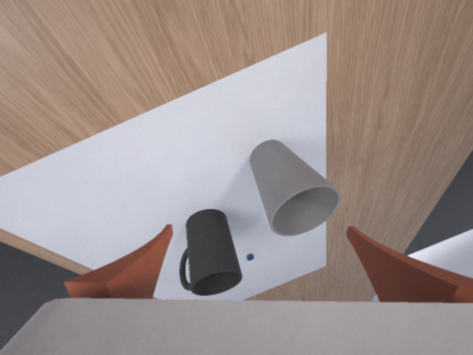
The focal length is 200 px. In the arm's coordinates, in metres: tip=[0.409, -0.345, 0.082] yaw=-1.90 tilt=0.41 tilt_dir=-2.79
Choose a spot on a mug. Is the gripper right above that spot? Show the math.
Mug: at (210, 254)
Going straight down, the gripper lands at: (208, 104)
Error right in the image ≈ -0.026 m
Error up in the image ≈ -0.169 m
Image right, in the arm's axes = (cos(yaw), sin(yaw)) = (cos(-1.90), sin(-1.90)) = (-0.323, -0.946)
Image up, in the arm's axes = (-sin(yaw), cos(yaw)) = (0.946, -0.323)
Move = error right × image right + error up × image up = -0.026 × (-0.323, -0.946) + (-0.169) × (0.946, -0.323) = (-0.151, 0.079) m
Goal = tip + move = (0.409, -0.345) + (-0.151, 0.079) = (0.258, -0.266) m
Distance to move = √((-0.151)² + 0.079²) = 0.170 m
Lined up (within 0.02 m)? 0.170 ≥ 0.02, so no
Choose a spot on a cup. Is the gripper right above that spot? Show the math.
Cup: at (287, 181)
Going straight down, the gripper lands at: (208, 104)
Error right in the image ≈ 0.061 m
Error up in the image ≈ -0.050 m
Image right, in the arm's axes = (cos(yaw), sin(yaw)) = (cos(-1.90), sin(-1.90)) = (-0.323, -0.946)
Image up, in the arm's axes = (-sin(yaw), cos(yaw)) = (0.946, -0.323)
Move = error right × image right + error up × image up = 0.061 × (-0.323, -0.946) + (-0.050) × (0.946, -0.323) = (-0.067, -0.042) m
Goal = tip + move = (0.409, -0.345) + (-0.067, -0.042) = (0.342, -0.387) m
Distance to move = √((-0.067)² + (-0.042)²) = 0.079 m
Lined up (within 0.02 m)? 0.079 ≥ 0.02, so no
